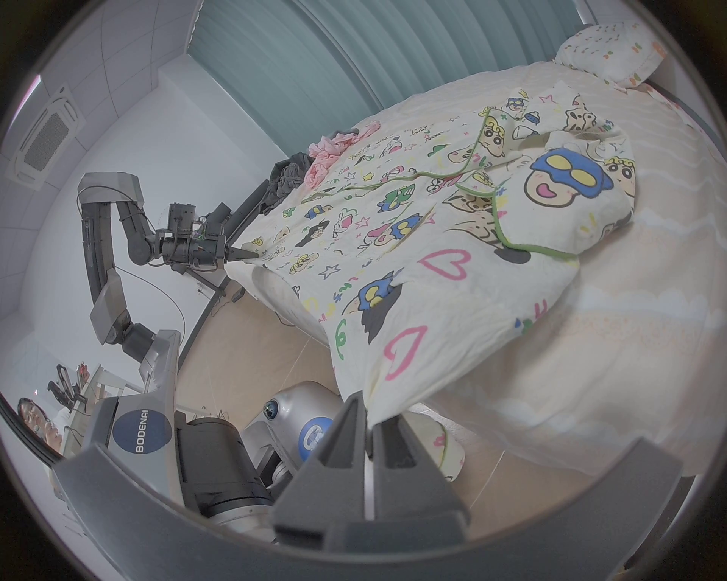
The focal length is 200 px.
Input: Find the depth of the surface at (235, 417). Write numbers in words.
Output: Eight hundred thirty millimetres.
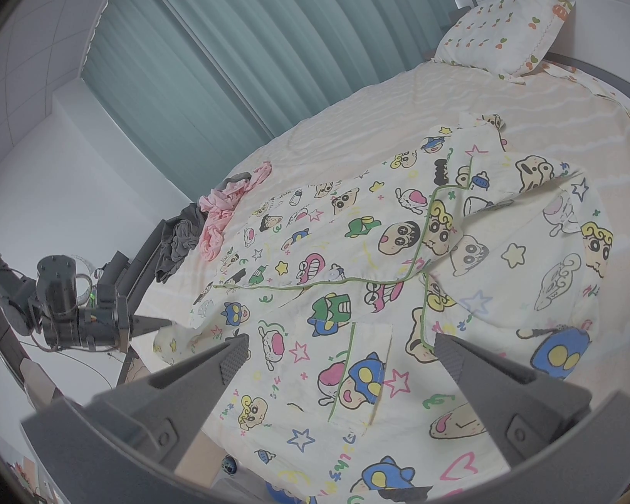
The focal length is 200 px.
Input: Find the depth of the surface at (463, 127). Write numbers in words.
Output: One hundred eighty-six millimetres.
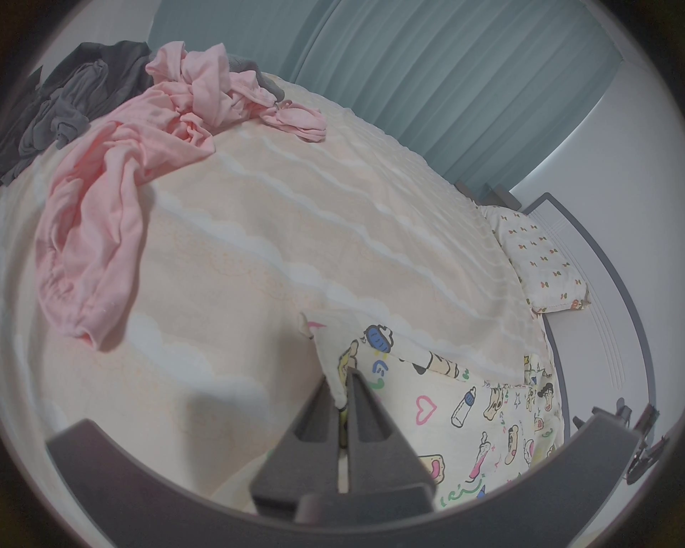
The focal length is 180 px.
Input: Find the depth of the surface at (291, 157). Write numbers in words.
Output: Two hundred one millimetres.
